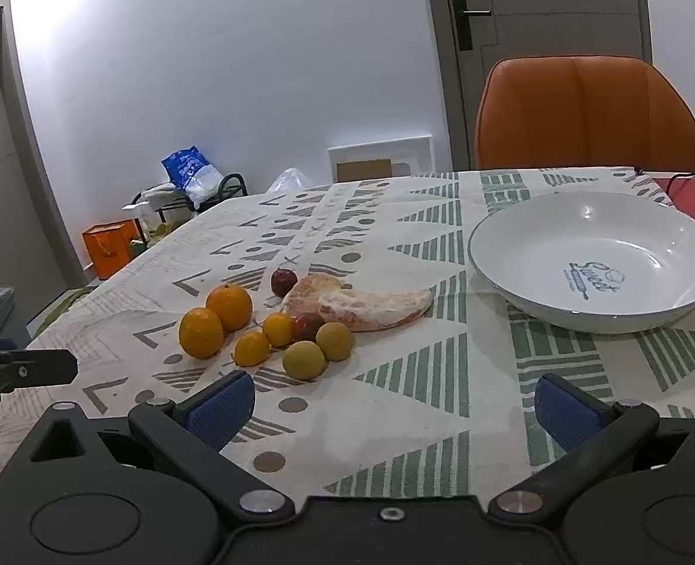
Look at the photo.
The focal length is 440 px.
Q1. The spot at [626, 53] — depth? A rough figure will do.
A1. 1.31 m or so.

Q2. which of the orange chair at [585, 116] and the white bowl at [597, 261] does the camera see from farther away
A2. The orange chair, I'd say.

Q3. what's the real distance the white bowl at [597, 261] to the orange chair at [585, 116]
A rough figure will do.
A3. Straight line: 0.59 m.

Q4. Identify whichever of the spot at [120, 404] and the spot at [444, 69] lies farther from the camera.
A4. The spot at [444, 69] is further away.

